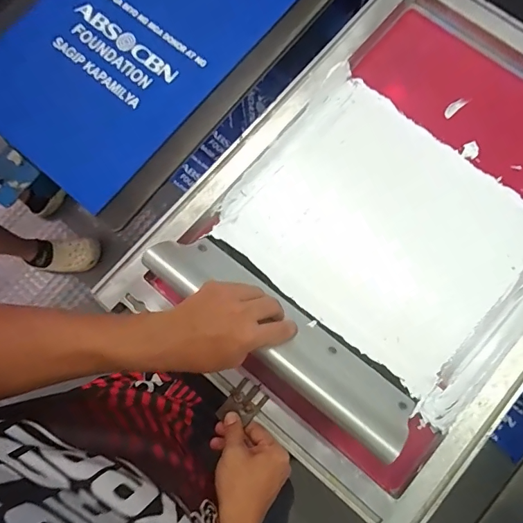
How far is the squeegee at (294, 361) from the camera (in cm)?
46.3
